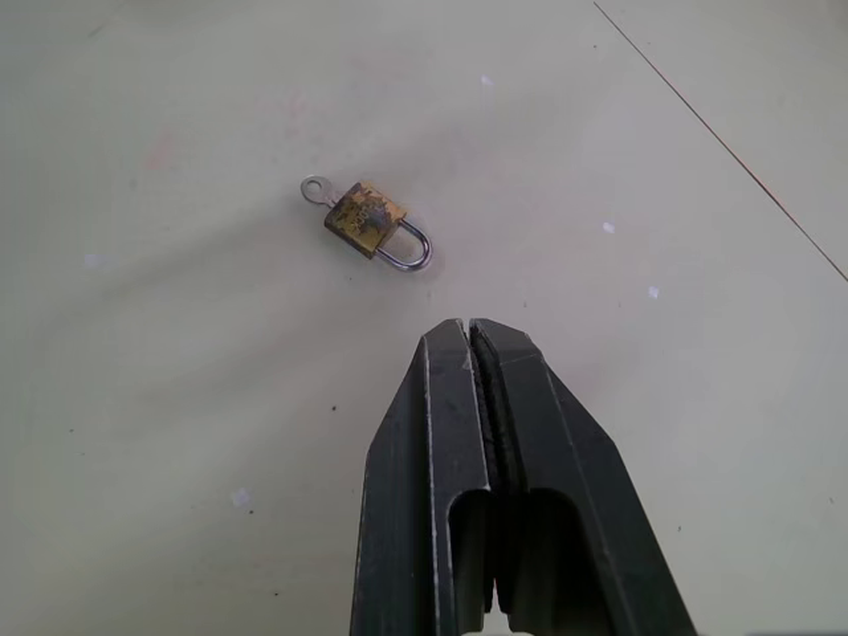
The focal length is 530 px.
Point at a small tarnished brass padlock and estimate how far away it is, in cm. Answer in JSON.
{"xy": [363, 217], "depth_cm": 19.4}
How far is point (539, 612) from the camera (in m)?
0.064
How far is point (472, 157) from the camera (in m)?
0.232
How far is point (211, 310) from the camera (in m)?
0.180
